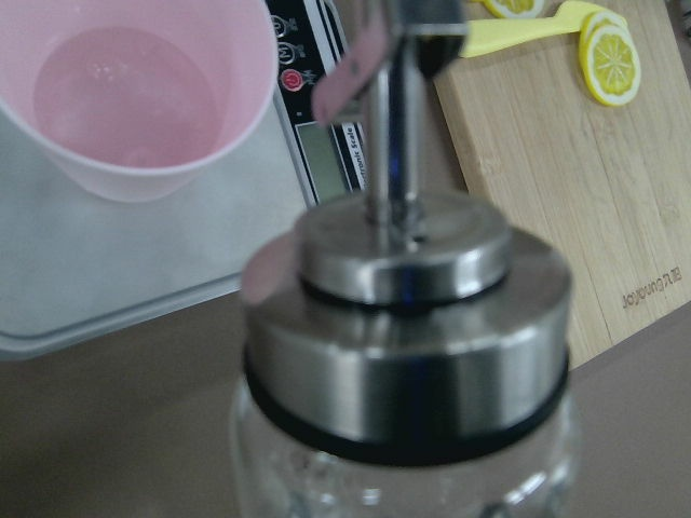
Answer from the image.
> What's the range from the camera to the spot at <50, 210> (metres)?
About 0.19 metres
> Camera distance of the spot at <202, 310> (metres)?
About 0.25 metres
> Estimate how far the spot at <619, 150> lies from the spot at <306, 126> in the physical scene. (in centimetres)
About 24 centimetres
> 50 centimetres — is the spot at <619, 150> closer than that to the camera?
Yes
